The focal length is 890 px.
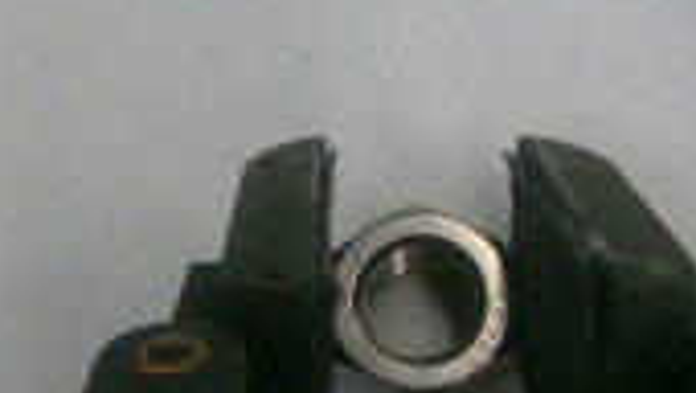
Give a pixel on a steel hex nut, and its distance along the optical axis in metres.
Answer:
(489, 313), 0.090 metres

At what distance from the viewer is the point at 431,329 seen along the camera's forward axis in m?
0.097

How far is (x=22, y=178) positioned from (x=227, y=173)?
0.030 m

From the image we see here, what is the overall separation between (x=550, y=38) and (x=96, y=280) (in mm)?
70

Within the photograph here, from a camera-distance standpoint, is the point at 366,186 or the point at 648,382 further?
the point at 366,186

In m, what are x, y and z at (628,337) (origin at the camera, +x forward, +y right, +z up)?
(0.074, 0.024, -0.012)

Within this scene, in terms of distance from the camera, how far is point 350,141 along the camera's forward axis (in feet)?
0.397

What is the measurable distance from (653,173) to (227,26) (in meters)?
0.063

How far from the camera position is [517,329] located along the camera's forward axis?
0.311 feet

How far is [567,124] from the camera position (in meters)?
0.117

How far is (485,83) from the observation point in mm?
121

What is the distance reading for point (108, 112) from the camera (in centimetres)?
12.9

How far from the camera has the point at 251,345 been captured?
77mm

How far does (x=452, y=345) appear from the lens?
9.7 cm

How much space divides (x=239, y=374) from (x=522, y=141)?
0.178ft

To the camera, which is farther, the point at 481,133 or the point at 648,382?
the point at 481,133

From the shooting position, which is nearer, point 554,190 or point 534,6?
point 554,190

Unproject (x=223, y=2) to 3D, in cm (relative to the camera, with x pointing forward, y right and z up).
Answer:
(13.3, -1.8, 2.8)
